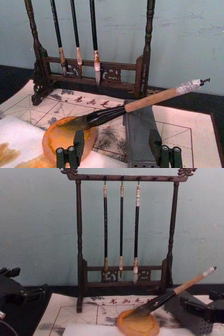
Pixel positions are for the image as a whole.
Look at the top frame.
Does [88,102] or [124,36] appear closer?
[88,102]

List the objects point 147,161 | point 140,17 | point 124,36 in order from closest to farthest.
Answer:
point 147,161 → point 140,17 → point 124,36

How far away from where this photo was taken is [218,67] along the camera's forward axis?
0.39 metres

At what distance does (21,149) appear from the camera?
287 mm

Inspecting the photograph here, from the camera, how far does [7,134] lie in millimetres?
317

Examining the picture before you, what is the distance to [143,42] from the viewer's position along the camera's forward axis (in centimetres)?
42.2

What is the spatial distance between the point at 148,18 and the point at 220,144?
25.0cm

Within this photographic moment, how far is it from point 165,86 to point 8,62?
23.20 inches

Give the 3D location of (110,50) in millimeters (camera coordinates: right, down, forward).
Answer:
(-3, -95, 464)

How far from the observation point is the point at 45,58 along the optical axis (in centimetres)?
38.7

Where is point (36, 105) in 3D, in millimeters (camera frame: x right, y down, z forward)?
(-187, 54, 405)

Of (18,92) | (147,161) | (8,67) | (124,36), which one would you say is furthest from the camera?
(8,67)

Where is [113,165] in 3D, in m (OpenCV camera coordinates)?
(0.002, 0.127, 0.257)

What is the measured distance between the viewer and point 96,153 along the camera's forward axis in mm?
277

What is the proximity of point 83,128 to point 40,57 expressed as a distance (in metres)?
0.21

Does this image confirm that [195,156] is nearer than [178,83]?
Yes

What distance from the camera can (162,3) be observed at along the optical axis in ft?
1.20

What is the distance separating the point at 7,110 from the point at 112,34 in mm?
325

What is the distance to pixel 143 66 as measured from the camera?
1.046 feet

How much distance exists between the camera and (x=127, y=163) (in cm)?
25.2

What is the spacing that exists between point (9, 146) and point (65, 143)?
0.11 meters

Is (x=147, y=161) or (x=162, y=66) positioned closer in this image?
(x=147, y=161)

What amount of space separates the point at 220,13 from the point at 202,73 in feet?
0.45
